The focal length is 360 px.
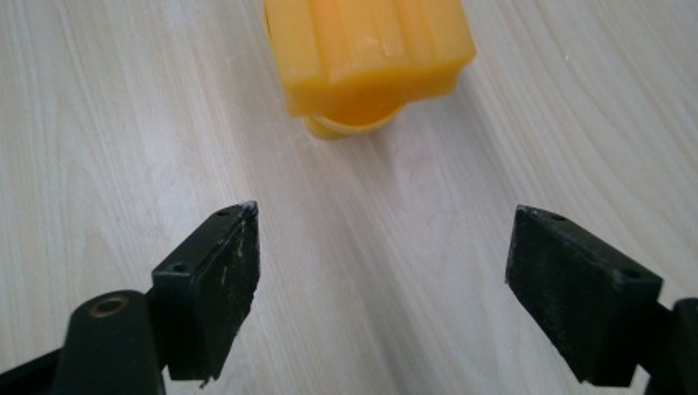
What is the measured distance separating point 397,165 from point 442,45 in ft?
0.286

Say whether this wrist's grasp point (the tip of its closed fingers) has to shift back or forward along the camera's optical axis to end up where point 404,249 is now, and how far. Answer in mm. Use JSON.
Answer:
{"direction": "forward", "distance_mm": 83}

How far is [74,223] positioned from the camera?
0.629ft

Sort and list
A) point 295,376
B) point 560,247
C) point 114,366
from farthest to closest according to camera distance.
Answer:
point 295,376
point 560,247
point 114,366

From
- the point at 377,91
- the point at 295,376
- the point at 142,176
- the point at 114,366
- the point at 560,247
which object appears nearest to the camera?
the point at 114,366

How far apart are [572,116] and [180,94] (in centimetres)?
23.9

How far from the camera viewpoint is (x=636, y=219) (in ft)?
0.680

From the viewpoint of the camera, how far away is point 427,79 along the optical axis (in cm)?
13.3

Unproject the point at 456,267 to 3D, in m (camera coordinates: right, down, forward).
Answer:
(0.059, 0.038, 0.195)

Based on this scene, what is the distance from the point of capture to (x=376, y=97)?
0.452ft

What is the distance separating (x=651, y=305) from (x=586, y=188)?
0.567 ft

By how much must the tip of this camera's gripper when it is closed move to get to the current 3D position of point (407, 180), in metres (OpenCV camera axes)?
(0.025, -0.016, 0.092)

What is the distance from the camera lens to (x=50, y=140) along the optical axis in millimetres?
202

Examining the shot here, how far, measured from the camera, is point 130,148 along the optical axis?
0.665ft

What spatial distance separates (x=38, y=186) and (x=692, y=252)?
370 mm

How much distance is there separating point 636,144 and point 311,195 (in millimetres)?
200

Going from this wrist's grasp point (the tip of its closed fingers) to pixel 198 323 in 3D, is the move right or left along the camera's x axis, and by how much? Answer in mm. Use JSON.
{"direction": "left", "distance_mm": 37}

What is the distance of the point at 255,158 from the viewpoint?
0.669 ft

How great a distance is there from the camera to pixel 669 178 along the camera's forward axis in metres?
0.214

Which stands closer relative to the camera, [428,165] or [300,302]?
[300,302]

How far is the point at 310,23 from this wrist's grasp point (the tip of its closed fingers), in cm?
7.2

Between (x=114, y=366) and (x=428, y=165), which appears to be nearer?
(x=114, y=366)

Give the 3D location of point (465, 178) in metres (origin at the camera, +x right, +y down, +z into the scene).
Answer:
(0.067, -0.011, 0.207)

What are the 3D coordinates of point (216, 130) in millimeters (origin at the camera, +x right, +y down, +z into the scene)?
(-77, -38, 207)

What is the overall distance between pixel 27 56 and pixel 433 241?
0.264m

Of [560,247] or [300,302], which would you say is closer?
[560,247]

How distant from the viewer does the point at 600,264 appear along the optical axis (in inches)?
2.64
